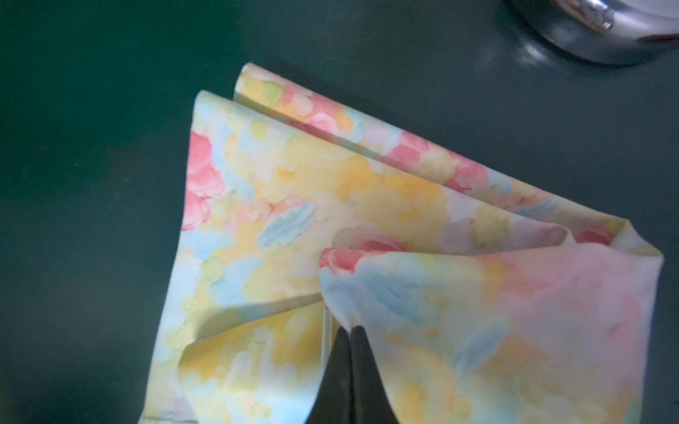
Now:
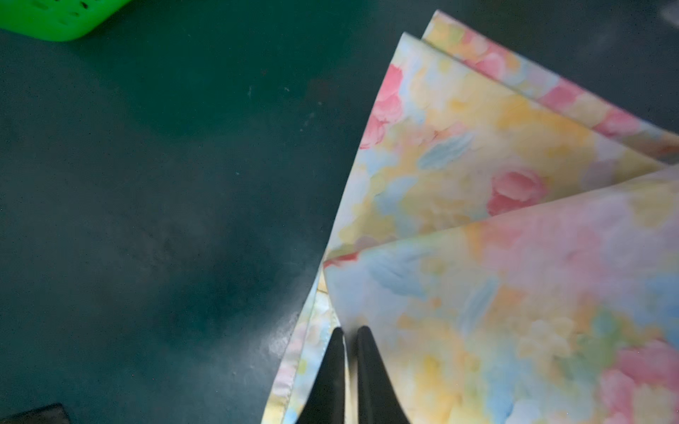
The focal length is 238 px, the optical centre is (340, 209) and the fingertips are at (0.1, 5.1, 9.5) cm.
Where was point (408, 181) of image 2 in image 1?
[251, 262]
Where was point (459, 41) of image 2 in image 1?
[278, 100]
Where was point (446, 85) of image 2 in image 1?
[267, 153]
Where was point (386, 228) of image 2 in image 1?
[230, 323]
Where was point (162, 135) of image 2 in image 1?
out of view
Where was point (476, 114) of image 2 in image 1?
[310, 183]
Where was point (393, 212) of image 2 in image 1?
[238, 301]
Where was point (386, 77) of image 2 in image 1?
[191, 146]
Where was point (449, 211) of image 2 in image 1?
[306, 290]
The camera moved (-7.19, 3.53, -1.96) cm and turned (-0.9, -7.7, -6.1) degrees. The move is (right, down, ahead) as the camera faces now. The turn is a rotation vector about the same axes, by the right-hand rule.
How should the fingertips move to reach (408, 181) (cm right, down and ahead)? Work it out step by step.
Match in image 1: (251, 262)
Lens distortion: small
Corrected for the turn = (251, 262) rotated by (0.9, 7.7, 6.1) degrees = (281, 248)
Parallax in x = 281 - 408 = -127 px
Pixels from centre = 281 - 340 = -59 px
Depth = (focal length * move right - pixels from centre * move ahead) / parallax = (238 * (-7.19) - (-59) * (-1.96)) / (-127) = (-1711.22 - 115.64) / (-127) = -1826.86 / (-127) = 14.4 cm
Right of the camera = (x - centre x) * depth / focal length = (408 - 340) * 14.4 / 238 = 4.1 cm
Down from the camera = (y - centre y) * depth / focal length = (181 - 209) * 14.4 / 238 = -1.7 cm
Offset = (right, down, depth) - fingertips = (4.1, -1.7, 14.4) - (0.1, 5.1, 9.5) = (4.0, -6.8, 4.9) cm
Between the fingers? no
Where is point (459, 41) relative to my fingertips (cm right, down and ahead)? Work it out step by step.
Match in image 1: (278, 100)
Lens distortion: small
Corrected for the turn = (278, 100) rotated by (0.9, 7.7, 6.1) degrees = (323, 94)
Parallax in x = 323 - 459 = -136 px
Pixels from centre = 323 - 340 = -17 px
Depth = (focal length * move right - pixels from centre * move ahead) / parallax = (238 * (-7.19) - (-17) * (-1.96)) / (-136) = (-1711.22 - 33.32) / (-136) = -1744.54 / (-136) = 12.8 cm
Right of the camera ~ 6.4 cm
Down from the camera ~ -8.5 cm
Offset = (right, down, depth) - fingertips = (6.4, -8.5, 12.8) - (0.1, 5.1, 9.5) = (6.3, -13.6, 3.3) cm
Between the fingers? no
